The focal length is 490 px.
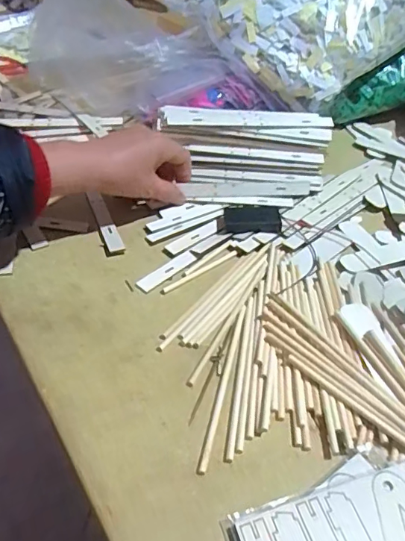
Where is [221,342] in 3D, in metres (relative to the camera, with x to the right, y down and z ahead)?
(0.016, 0.057, 0.399)

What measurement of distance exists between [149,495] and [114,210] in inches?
11.44

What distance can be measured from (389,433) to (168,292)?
0.209m

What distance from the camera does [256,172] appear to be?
0.554m

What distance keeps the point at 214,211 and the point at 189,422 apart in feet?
0.795

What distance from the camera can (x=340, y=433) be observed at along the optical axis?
0.345 meters

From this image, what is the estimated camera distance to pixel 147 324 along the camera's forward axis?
1.346 feet

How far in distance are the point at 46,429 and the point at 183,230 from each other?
761mm

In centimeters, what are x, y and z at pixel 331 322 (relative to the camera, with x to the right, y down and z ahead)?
(10.9, 4.4, 41.1)

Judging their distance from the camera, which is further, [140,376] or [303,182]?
[303,182]

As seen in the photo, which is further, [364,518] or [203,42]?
[203,42]

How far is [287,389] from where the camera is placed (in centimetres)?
36.9

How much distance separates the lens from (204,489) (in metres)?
0.318

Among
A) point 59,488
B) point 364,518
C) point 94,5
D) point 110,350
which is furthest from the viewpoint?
point 59,488

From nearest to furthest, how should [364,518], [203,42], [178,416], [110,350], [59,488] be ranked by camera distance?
[364,518] → [178,416] → [110,350] → [203,42] → [59,488]

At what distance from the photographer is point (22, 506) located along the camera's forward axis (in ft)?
3.304

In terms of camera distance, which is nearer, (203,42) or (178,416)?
(178,416)

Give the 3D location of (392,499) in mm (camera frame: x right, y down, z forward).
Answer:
(119, 142, 311)

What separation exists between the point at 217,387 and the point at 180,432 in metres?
0.045

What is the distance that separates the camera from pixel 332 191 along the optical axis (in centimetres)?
56.3

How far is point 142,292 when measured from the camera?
0.440 meters

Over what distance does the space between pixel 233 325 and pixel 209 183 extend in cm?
19.2

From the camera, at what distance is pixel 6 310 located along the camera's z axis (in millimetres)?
410
